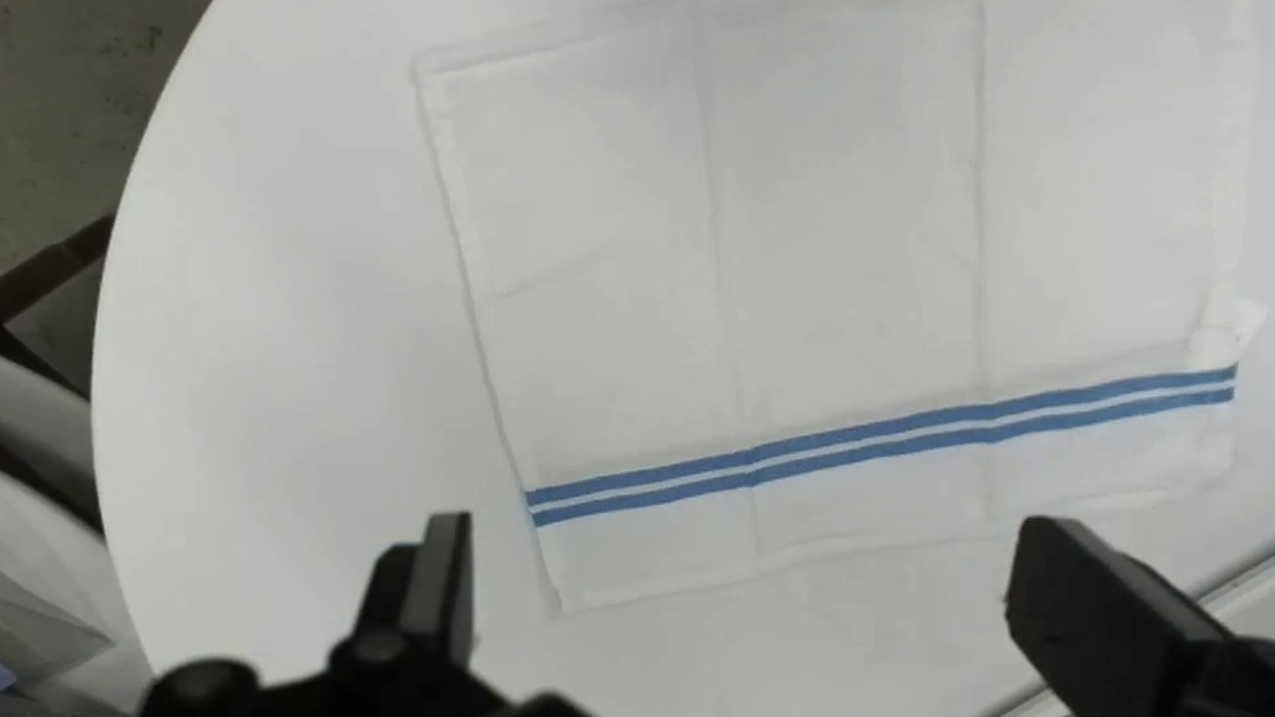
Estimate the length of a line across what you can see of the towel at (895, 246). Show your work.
Actual size ≈ 41.2 cm
Edges: (476, 328), (1241, 180)
Size in pixels = √((1241 - 476)² + (328 - 180)²) = 779 px
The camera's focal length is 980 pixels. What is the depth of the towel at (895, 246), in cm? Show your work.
Distance = focal length × actual size / size in pixels = 980 × 41.2 / 779 = 51.8 cm
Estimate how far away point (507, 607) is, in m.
0.615
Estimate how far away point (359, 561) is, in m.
0.600
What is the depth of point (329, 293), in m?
0.531
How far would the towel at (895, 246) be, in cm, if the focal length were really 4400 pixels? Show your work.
Distance = focal length × actual size / size in pixels = 4400 × 41.2 / 779 = 232.7 cm
